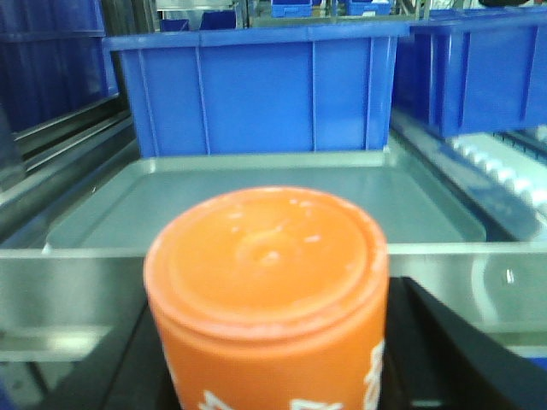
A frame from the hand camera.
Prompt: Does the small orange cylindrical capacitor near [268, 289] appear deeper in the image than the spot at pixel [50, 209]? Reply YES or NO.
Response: NO

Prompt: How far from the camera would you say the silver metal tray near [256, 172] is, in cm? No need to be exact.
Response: It's roughly 53 cm from the lens.

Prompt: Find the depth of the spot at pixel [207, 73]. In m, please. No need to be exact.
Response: 0.52 m or so.

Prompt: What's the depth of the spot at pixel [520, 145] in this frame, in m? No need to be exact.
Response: The depth is 0.67 m.

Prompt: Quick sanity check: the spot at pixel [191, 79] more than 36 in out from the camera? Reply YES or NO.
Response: NO

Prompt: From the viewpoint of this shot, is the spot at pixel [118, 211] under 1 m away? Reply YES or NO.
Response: YES

